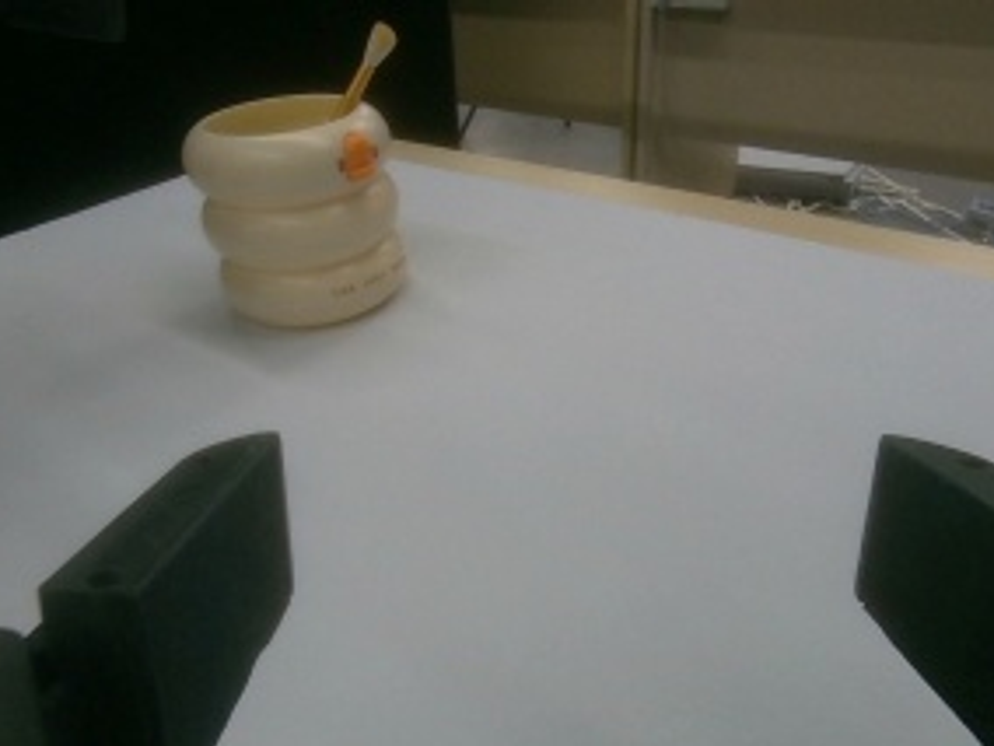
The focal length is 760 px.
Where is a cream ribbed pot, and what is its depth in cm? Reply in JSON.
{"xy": [295, 211], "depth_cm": 36.4}
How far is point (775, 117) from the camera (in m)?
1.609
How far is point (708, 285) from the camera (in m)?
0.417
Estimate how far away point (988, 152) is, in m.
1.409
